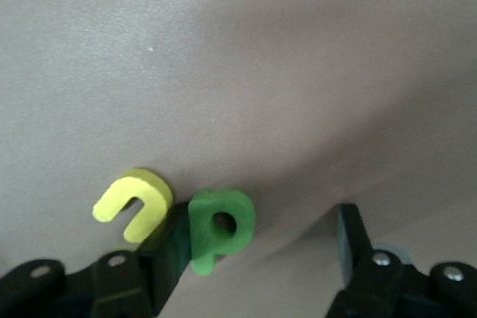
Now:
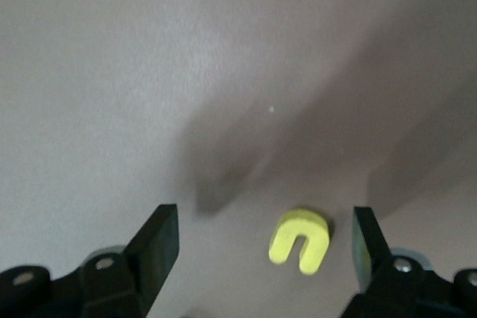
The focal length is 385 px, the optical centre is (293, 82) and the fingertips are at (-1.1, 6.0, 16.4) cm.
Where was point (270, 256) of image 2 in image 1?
[93, 213]
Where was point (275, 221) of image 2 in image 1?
[113, 174]
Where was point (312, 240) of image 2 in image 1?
[147, 206]
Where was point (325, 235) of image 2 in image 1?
[162, 204]
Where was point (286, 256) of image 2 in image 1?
[112, 216]
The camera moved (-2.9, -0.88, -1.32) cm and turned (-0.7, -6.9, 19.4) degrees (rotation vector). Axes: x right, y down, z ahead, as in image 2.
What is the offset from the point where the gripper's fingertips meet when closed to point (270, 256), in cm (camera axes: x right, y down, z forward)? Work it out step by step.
In image 1: (93, 213)
Lens distortion: small
Without the rotation = (93, 213) rotated by (0.7, 6.9, -19.4) degrees = (199, 251)
Disparity in x = 199 − 270 = -71 px
Pixels from centre = 199 − 293 = -94 px
Depth = (focal length × move right − pixels from centre × move ahead) ÷ disparity = (385 × (-2.9) − (-94) × (-1.32)) ÷ (-71) = (-1116.5 − 124.08) ÷ (-71) = -1240.58 ÷ (-71) = 17.5 cm
Right of the camera = (x − centre x) × depth ÷ focal length = (270 − 293) × 17.5 ÷ 385 = -1.0 cm
Down from the camera = (y − centre y) × depth ÷ focal length = (256 − 82) × 17.5 ÷ 385 = 7.9 cm
From the fingertips = (right, down, depth) − fingertips = (-1.0, 7.9, 17.5) − (-1.1, 6.0, 16.4) = (0.1, 1.9, 1.1) cm
Between the fingers? no
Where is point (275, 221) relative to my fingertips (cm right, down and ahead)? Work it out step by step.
In image 1: (113, 174)
Lens distortion: small
Without the rotation = (113, 174) rotated by (0.7, 6.9, -19.4) degrees = (204, 210)
Disparity in x = 204 − 275 = -71 px
Pixels from centre = 204 − 293 = -89 px
Depth = (focal length × move right − pixels from centre × move ahead) ÷ disparity = (385 × (-2.9) − (-89) × (-1.32)) ÷ (-71) = (-1116.5 − 117.48) ÷ (-71) = -1233.98 ÷ (-71) = 17.4 cm
Right of the camera = (x − centre x) × depth ÷ focal length = (275 − 293) × 17.4 ÷ 385 = -0.8 cm
Down from the camera = (y − centre y) × depth ÷ focal length = (221 − 82) × 17.4 ÷ 385 = 6.3 cm
From the fingertips = (right, down, depth) − fingertips = (-0.8, 6.3, 17.4) − (-1.1, 6.0, 16.4) = (0.3, 0.3, 1.0) cm
Between the fingers? maybe
